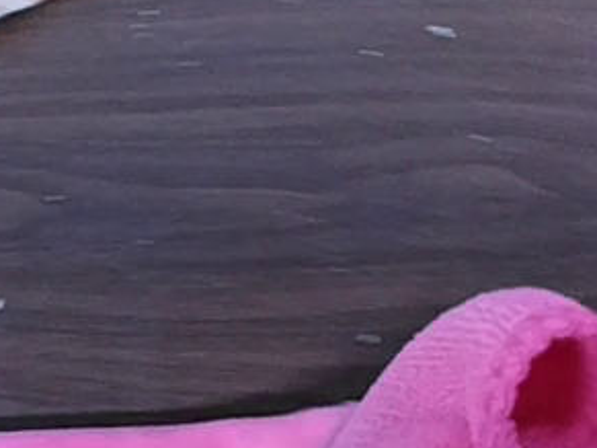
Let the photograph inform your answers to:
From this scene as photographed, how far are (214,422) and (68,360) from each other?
0.066 m

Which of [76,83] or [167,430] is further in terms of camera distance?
[76,83]

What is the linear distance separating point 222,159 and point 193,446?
11.5 centimetres

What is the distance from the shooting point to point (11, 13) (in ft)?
1.102

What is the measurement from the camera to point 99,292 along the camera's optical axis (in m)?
0.272

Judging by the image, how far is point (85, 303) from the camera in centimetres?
27.2

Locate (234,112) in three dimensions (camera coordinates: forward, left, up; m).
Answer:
(0.292, 0.027, 0.047)

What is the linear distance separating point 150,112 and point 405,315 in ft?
0.464

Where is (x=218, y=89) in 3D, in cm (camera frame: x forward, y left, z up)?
(29.8, 3.4, 5.8)

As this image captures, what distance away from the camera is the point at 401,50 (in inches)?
11.39

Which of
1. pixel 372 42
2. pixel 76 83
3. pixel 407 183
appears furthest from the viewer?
pixel 76 83

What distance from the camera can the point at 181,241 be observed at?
274mm

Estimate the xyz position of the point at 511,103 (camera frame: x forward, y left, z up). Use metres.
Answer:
(0.272, -0.086, 0.050)

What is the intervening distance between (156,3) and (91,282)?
0.140 m

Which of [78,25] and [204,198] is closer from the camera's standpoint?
[204,198]

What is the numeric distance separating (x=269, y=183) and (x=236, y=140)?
0.082ft

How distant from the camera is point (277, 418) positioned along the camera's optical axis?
24.2 cm

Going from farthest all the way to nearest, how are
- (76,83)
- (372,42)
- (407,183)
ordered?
1. (76,83)
2. (372,42)
3. (407,183)

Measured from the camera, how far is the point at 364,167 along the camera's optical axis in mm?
272

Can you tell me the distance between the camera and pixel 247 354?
25.3 centimetres

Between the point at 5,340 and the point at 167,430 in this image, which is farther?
the point at 5,340

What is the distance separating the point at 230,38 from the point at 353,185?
94 millimetres

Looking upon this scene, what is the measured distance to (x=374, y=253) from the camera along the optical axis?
10.18 inches
